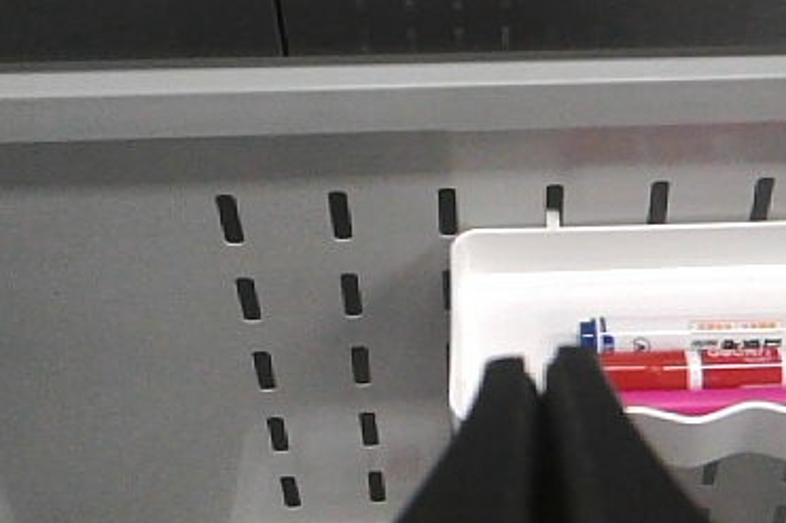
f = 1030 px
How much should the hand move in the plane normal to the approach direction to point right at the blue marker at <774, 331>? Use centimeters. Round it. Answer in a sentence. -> To line the gripper up with the blue marker at <774, 331> in its own frame, it should move 8 cm to the right and 12 cm down.
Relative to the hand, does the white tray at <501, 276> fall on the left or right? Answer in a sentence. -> Compared with the jaws, the white tray at <501, 276> is off to the left.
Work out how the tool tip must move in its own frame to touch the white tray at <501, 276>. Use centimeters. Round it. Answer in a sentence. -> The fingertips will meet the white tray at <501, 276> after a gripper-frame move of 2 cm to the left, 11 cm down and 25 cm forward.
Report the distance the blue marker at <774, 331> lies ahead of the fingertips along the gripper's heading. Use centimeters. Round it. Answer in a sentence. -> In the pointing direction, the distance still to close between the jaws and the blue marker at <774, 331> is 22 cm.
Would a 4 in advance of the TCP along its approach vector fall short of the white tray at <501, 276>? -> Yes.
